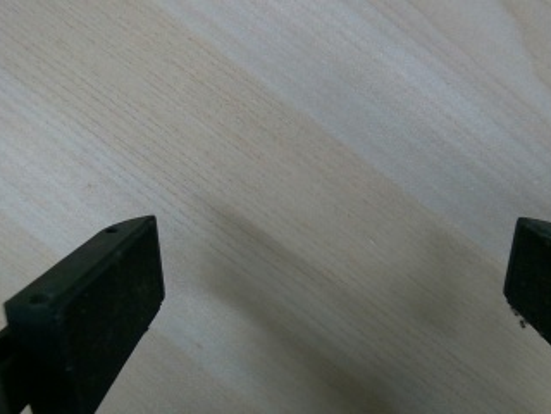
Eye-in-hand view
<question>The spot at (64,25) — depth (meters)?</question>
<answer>Around 0.124 meters.</answer>
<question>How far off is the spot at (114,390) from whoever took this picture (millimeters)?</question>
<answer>Looks like 122 millimeters.</answer>
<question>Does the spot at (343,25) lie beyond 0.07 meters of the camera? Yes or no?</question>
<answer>yes</answer>
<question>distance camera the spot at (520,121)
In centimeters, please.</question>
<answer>Depth: 10.9 centimeters.</answer>
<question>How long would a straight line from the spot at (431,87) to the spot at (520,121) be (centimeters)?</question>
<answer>Straight line: 2.9 centimeters.</answer>
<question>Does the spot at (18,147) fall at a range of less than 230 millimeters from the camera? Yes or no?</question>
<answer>yes</answer>
